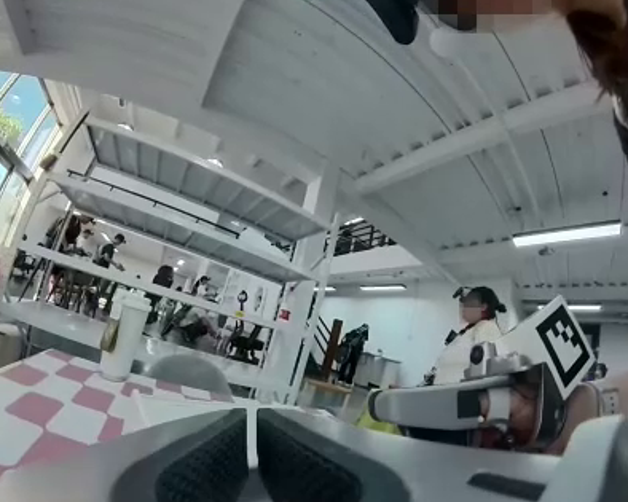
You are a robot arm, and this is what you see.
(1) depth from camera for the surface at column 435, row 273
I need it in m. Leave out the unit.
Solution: 4.99
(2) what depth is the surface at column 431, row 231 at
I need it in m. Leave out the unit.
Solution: 3.74
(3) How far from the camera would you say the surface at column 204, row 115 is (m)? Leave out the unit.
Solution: 2.04
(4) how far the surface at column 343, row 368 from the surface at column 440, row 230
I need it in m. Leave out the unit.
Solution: 3.14
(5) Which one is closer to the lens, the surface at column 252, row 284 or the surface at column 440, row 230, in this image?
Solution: surface at column 440, row 230
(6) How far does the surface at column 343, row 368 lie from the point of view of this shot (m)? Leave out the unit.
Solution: 4.64
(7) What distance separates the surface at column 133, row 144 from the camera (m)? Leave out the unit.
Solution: 1.24
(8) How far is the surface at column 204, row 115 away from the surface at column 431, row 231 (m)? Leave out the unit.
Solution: 3.39
